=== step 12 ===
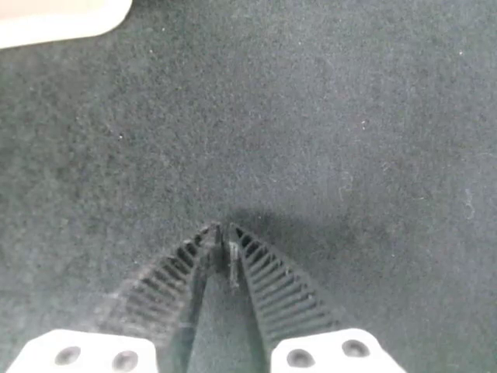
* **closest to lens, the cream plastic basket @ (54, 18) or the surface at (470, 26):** The cream plastic basket @ (54, 18)
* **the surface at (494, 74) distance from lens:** 15.3 centimetres
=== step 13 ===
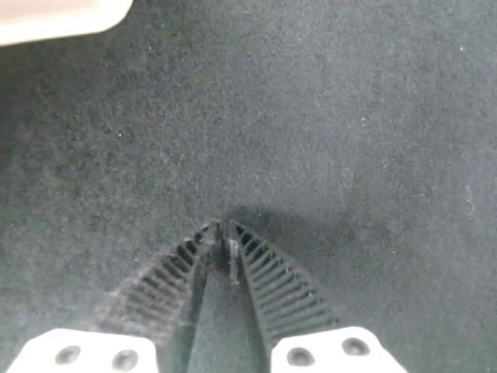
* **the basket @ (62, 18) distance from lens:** 12.4 centimetres
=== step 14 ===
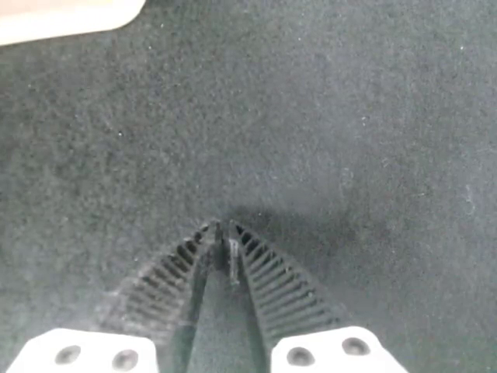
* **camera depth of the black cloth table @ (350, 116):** 13.9 centimetres
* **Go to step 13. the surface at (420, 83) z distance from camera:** 14.9 centimetres
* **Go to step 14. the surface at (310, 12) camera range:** 13.8 centimetres
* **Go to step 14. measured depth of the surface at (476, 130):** 14.3 centimetres
